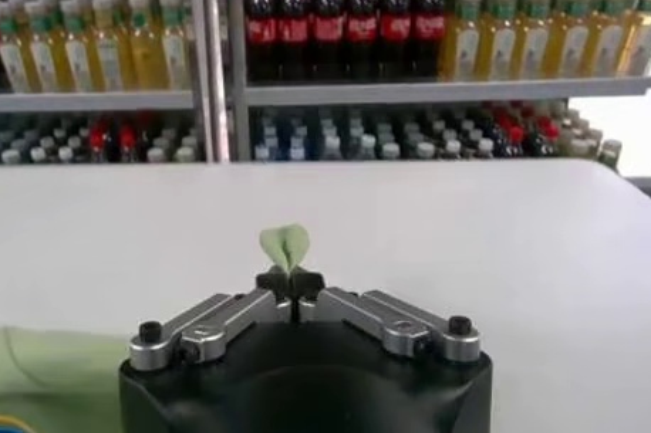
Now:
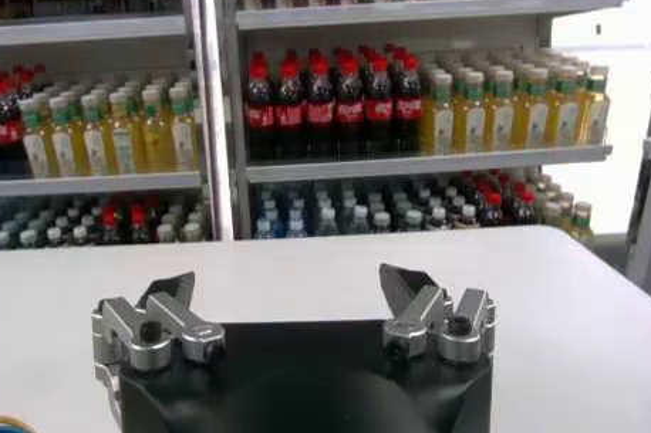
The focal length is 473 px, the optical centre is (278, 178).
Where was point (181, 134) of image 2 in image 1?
[173, 48]
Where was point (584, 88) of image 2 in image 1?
[633, 10]
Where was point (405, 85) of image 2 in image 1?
[427, 0]
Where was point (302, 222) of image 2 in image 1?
[303, 150]
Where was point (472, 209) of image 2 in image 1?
[490, 143]
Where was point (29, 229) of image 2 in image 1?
[12, 148]
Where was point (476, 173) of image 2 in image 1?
[497, 105]
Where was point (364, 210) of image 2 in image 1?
[372, 141]
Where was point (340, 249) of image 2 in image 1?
[344, 175]
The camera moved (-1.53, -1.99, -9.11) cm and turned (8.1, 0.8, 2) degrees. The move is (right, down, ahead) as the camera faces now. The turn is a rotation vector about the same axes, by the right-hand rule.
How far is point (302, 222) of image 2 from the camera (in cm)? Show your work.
Match in image 1: (303, 150)
Lens distortion: small
Without the rotation = (303, 150) rotated by (-8.1, -0.8, -2) degrees = (297, 216)
Disparity in y = 216 - 222 = -6 px, too small to triangulate
Depth by eye ≈ 120.7 cm
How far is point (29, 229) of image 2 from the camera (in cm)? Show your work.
Match in image 1: (12, 148)
Lens distortion: small
Without the rotation = (12, 148) rotated by (-8.1, -0.8, -2) degrees = (3, 225)
Disparity in x = 3 - 29 = -26 px
Pixels from centre = 3 - 278 = -275 px
Depth = (focal length * move right - pixels from centre * move ahead) / disparity = (473 * (-1.53) - (-275) * (-9.11)) / (-26) = (-723.69 - 2505.25) / (-26) = -3228.94 / (-26) = 124.2 cm
